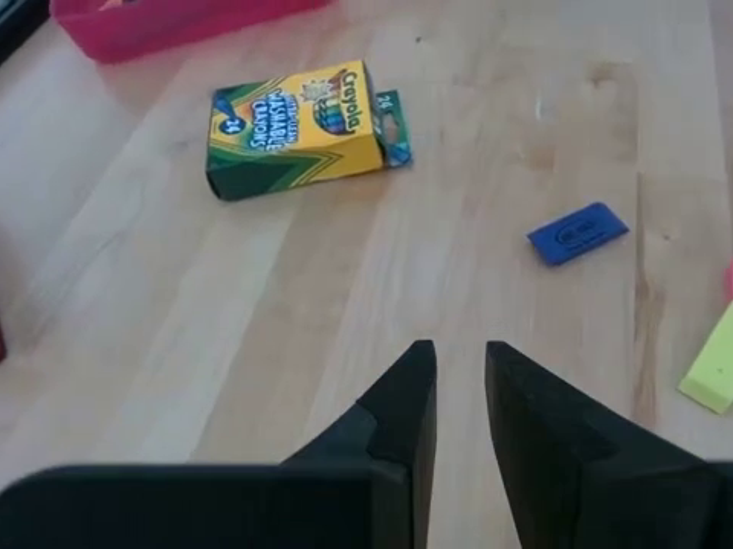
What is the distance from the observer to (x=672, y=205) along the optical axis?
24.6 cm

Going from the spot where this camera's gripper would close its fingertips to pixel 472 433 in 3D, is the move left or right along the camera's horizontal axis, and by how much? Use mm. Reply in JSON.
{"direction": "right", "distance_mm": 24}

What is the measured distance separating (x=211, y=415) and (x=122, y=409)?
1.78 inches

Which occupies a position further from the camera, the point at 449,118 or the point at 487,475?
the point at 449,118

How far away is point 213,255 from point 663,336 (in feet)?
0.77

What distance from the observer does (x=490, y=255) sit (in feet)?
0.82

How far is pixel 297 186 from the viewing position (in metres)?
0.30

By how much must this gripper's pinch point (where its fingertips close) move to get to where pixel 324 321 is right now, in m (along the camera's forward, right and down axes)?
(0.142, -0.041, 0.003)

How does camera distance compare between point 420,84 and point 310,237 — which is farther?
point 420,84

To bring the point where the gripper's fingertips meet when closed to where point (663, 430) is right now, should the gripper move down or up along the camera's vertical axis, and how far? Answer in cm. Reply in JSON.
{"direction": "down", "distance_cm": 4.5}

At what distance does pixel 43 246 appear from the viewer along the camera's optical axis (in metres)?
0.31

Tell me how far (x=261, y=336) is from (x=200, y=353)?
0.03 m

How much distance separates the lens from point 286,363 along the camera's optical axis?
0.24m

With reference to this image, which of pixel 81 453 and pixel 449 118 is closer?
pixel 81 453

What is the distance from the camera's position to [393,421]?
69 mm

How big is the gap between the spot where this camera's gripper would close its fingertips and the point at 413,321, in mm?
133

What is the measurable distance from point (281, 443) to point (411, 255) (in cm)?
11.1

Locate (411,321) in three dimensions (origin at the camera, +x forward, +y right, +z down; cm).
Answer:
(24.0, 2.2, 2.3)

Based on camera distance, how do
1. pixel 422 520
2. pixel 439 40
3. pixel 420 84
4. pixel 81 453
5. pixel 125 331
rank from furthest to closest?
pixel 439 40 → pixel 420 84 → pixel 125 331 → pixel 81 453 → pixel 422 520

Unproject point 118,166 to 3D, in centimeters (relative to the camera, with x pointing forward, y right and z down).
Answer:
(33.8, -16.0, -7.0)

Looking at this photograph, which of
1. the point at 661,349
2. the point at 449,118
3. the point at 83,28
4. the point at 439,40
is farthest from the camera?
the point at 83,28

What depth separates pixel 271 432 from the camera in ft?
0.74

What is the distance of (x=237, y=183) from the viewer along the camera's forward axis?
293 mm

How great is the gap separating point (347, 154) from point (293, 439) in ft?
0.51

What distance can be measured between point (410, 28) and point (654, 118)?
186 millimetres

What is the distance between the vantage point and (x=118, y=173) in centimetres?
33.5

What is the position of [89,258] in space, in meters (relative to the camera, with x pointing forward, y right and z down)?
(0.300, -0.158, -0.009)
